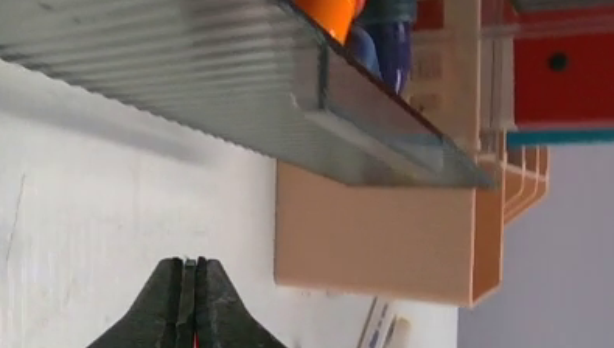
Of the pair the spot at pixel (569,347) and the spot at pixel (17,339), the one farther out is the spot at pixel (569,347).
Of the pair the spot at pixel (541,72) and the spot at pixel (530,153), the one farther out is the spot at pixel (530,153).
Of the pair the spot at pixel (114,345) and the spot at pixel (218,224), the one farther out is the spot at pixel (218,224).
